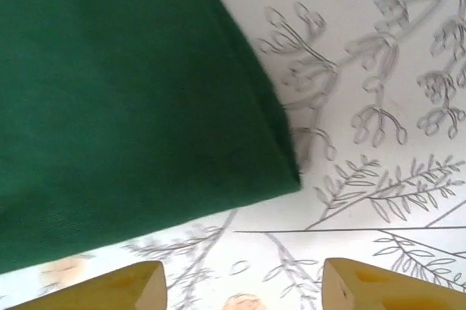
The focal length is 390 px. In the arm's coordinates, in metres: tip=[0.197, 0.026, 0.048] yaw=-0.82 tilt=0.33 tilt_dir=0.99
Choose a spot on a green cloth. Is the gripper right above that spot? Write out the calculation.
Green cloth: at (99, 109)
Where the gripper would land: (251, 218)
Error right in the image ~ -0.049 m
Error up in the image ~ 0.039 m
Image right, in the arm's axes = (cos(yaw), sin(yaw)) = (cos(-0.82), sin(-0.82)) = (0.682, -0.731)
Image up, in the arm's axes = (-sin(yaw), cos(yaw)) = (0.731, 0.682)
Move = error right * image right + error up * image up = -0.049 * (0.682, -0.731) + 0.039 * (0.731, 0.682) = (-0.005, 0.062) m
New position = tip + move = (0.197, 0.026) + (-0.005, 0.062) = (0.192, 0.088) m
Length of the move = sqrt((-0.005)**2 + 0.062**2) = 0.062 m
Lined up (within 0.02 m)? 0.062 >= 0.02, so no
